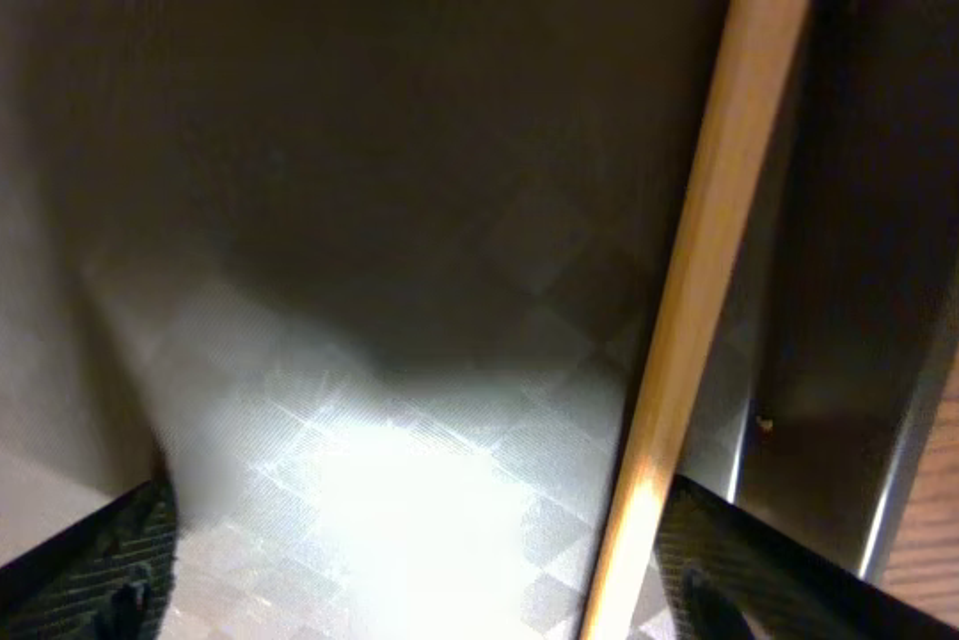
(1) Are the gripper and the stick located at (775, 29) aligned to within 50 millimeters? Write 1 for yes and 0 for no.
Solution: 0
